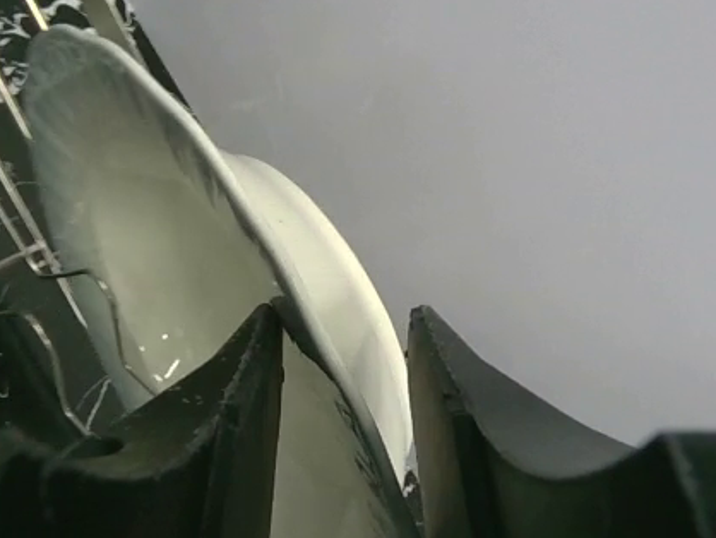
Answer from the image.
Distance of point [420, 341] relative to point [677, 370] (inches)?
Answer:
approximately 11.0 inches
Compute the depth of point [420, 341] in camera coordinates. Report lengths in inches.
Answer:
approximately 5.4 inches
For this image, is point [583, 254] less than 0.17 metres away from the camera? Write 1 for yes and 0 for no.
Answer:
0
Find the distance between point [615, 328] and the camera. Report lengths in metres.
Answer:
approximately 0.365 metres
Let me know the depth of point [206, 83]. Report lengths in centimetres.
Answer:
approximately 38.4 centimetres
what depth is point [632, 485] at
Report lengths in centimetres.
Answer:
approximately 4.2 centimetres
